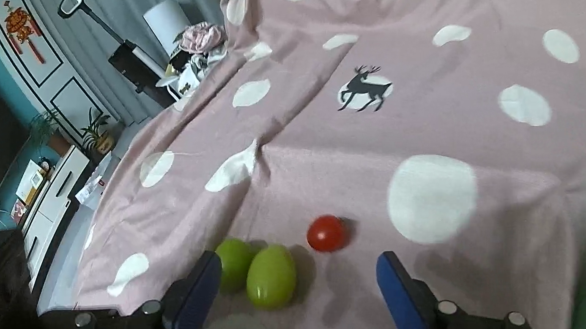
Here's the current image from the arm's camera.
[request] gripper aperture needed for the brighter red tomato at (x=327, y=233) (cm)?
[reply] Looks like 3.0 cm.
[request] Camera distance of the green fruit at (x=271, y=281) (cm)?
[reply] 16.4 cm or so.
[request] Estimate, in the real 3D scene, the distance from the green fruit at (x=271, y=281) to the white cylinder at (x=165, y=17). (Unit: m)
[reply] ~1.155 m
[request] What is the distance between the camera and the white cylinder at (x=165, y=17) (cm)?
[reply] Somewhere near 80.9 cm.
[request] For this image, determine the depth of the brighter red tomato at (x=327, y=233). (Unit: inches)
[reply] 7.2 in or so.
